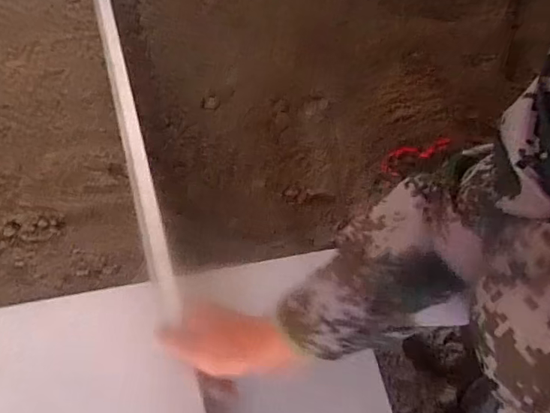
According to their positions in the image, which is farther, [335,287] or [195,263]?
[195,263]

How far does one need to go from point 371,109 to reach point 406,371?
0.401 metres

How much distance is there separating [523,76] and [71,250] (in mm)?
780

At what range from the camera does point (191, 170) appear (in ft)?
2.388

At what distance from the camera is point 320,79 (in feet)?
2.768

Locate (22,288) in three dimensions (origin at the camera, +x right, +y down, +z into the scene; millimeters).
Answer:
(-325, 106, 634)

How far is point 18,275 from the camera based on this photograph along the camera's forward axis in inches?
25.38

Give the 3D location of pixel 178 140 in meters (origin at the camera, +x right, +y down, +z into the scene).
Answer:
(-0.147, -0.100, 0.760)

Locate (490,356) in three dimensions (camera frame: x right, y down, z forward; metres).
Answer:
(0.134, 0.093, 0.317)

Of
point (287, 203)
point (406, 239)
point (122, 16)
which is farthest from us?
point (122, 16)

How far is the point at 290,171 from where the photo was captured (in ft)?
2.410

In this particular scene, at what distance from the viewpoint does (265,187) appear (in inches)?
28.27

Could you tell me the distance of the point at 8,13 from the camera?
37.39 inches

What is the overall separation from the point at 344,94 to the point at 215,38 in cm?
26.3

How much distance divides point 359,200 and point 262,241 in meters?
0.149

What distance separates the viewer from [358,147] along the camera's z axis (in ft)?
2.490

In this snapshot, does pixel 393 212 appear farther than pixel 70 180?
No

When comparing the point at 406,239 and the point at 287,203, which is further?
the point at 287,203

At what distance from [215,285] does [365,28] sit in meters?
0.572

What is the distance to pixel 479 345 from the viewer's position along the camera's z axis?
324 mm

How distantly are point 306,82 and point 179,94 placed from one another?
0.691 ft

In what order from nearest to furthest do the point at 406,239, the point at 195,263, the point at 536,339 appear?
1. the point at 536,339
2. the point at 406,239
3. the point at 195,263

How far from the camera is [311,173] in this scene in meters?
0.733
